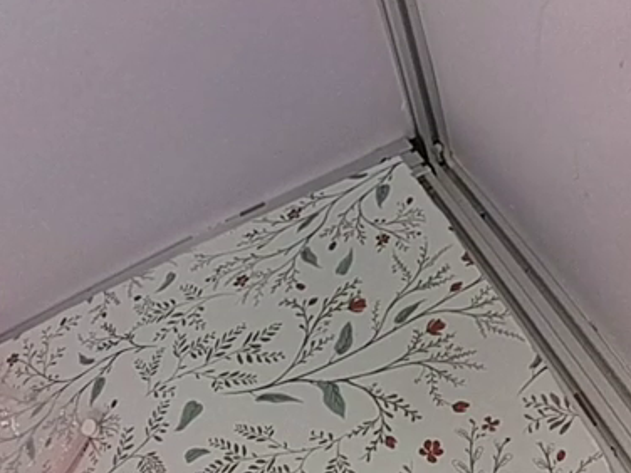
Operator: From the camera, how far is the spot at pixel 380,324?
(1) 722mm
(2) 1118mm
(3) 467mm
(4) 1729mm
Robot: 3
Operator: Looking at this photo, what's the depth of the spot at pixel 338,326?
(1) 480mm
(2) 874mm
(3) 2898mm
(4) 1591mm
Robot: 1
Operator: The spot at pixel 338,326 to the spot at pixel 326,301, how far?
(1) 13mm
(2) 9mm
(3) 32mm
(4) 21mm
Robot: 3
Operator: Camera distance of the spot at pixel 380,15?
(1) 925mm
(2) 544mm
Robot: 2
